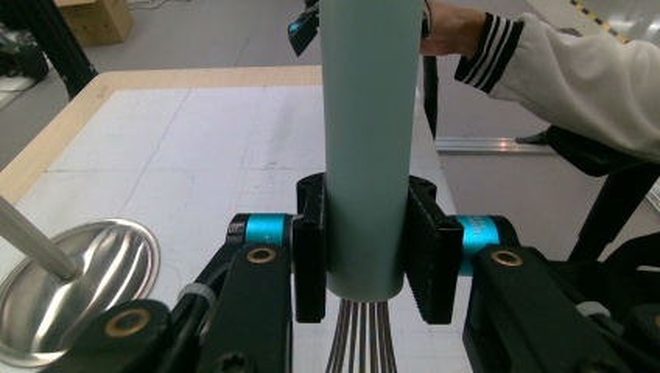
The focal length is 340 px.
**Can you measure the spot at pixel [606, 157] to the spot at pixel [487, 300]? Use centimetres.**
44

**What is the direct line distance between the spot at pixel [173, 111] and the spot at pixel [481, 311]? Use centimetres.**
54

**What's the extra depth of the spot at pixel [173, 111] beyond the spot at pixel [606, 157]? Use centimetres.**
13

